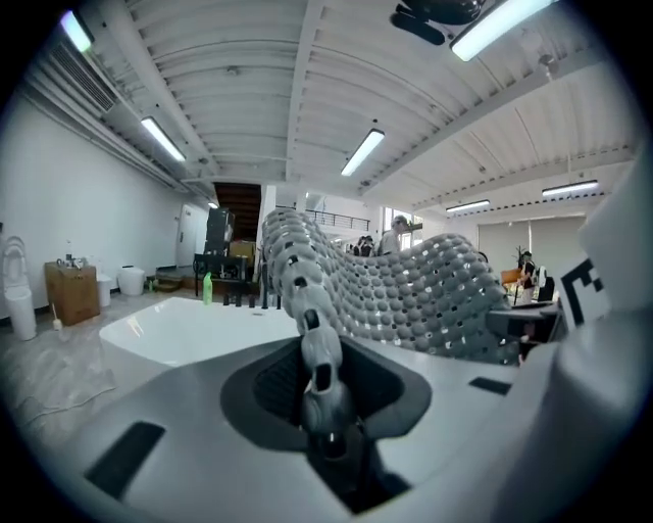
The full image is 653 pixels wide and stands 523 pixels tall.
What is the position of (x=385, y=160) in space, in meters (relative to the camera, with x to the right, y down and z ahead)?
(1.081, -1.848, 2.423)

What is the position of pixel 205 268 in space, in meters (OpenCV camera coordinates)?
(-2.588, 0.132, 2.835)

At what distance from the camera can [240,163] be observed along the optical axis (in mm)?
2739

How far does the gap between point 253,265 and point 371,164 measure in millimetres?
3279

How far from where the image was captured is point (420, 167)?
2384 mm

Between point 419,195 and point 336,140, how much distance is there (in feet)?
9.17

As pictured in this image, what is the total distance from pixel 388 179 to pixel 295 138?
74.13 inches

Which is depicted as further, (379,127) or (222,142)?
(222,142)

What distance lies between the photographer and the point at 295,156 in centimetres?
254.9

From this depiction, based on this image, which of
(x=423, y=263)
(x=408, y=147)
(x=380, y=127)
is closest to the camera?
(x=423, y=263)

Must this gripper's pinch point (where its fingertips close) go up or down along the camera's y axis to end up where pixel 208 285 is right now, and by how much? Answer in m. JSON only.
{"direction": "down", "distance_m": 0.118}

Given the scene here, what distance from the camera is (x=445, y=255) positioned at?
0.20m

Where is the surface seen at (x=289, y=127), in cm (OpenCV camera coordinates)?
(-49.3, -181.9, 166.1)

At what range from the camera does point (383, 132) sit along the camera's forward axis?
4.945ft

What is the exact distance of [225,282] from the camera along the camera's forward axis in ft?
9.52

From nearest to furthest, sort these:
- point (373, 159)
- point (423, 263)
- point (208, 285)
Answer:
point (423, 263) < point (208, 285) < point (373, 159)

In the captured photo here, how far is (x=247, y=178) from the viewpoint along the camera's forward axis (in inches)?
119.09

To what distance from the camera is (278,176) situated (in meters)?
3.21

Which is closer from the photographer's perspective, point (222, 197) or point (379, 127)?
point (379, 127)

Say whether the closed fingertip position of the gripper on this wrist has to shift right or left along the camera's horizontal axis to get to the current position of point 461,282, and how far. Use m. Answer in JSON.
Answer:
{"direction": "right", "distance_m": 0.171}

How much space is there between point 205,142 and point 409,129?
10.702 feet

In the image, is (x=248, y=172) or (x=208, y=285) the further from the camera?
(x=248, y=172)

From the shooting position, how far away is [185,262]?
3.94 m

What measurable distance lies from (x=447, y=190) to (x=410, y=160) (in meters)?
1.79

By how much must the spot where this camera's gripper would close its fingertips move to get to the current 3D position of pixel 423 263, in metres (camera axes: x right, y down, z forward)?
(0.146, -0.052, 0.109)

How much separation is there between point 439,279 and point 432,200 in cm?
479.0

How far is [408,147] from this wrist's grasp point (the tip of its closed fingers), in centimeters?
294.1
